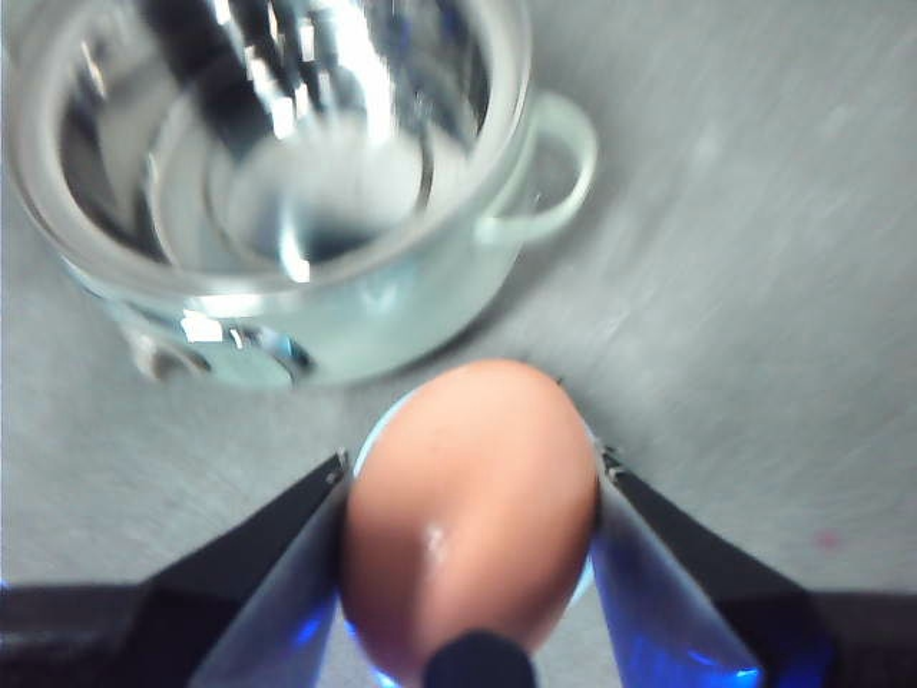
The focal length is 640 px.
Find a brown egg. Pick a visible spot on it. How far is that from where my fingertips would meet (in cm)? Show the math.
Where the fingertips would meet: pixel (469, 466), depth ≈ 13.4 cm
Brown egg: pixel (476, 493), depth ≈ 10.2 cm
Forward = object depth − fingertip depth = 10.2 − 13.4 = -3.2 cm
Right of the fingertips ≈ 0.1 cm
Down from the fingertips ≈ -0.2 cm
Distance = √(forward² + right² + down²) = √((-3.2)² + 0.1² + (-0.2)²) = 3.2 cm
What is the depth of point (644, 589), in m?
0.101
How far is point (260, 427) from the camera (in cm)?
37.0
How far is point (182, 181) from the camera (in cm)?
34.9
